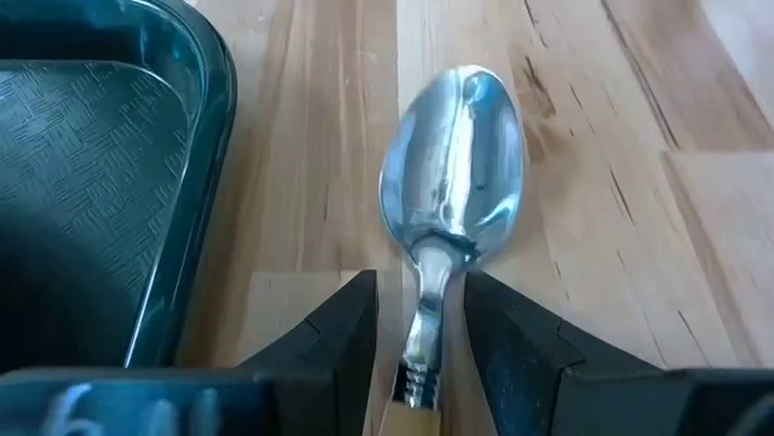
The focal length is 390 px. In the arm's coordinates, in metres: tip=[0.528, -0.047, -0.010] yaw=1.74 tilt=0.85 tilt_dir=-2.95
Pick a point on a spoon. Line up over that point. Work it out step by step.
Spoon: at (450, 195)
Going straight down, the gripper lands at: (425, 290)
Error right in the picture ~ 0.006 m
Error up in the picture ~ 0.019 m
Picture right, in the arm's axes = (cos(yaw), sin(yaw)) = (cos(1.74), sin(1.74)) = (-0.168, 0.986)
Picture up, in the arm's axes = (-sin(yaw), cos(yaw)) = (-0.986, -0.168)
Move = error right * picture right + error up * picture up = 0.006 * (-0.168, 0.986) + 0.019 * (-0.986, -0.168) = (-0.020, 0.003) m
Target = tip + move = (0.528, -0.047) + (-0.020, 0.003) = (0.508, -0.044) m
Length of the move = sqrt((-0.020)**2 + 0.003**2) = 0.02022 m
Already lined up (within 0.02 m)? 0.02022 >= 0.02, so no
